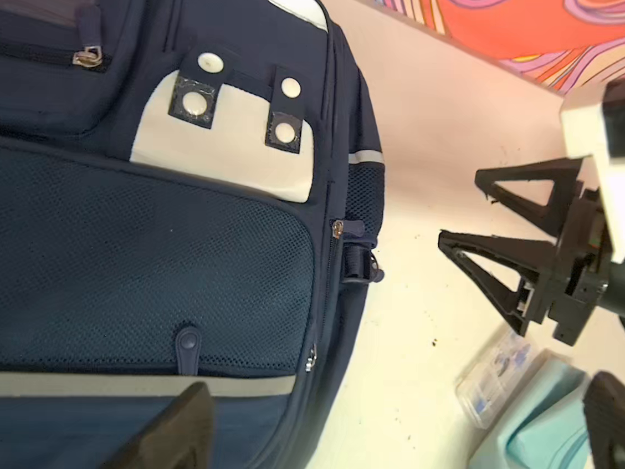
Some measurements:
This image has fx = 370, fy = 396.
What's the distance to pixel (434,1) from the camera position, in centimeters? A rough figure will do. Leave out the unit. 50
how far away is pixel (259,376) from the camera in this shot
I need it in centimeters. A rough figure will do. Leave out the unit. 24
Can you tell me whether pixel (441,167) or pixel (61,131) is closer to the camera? pixel (61,131)
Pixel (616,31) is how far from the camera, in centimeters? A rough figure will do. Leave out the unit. 52
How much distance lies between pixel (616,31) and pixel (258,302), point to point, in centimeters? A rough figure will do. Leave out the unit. 71
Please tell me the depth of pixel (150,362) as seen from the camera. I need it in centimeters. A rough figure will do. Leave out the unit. 22
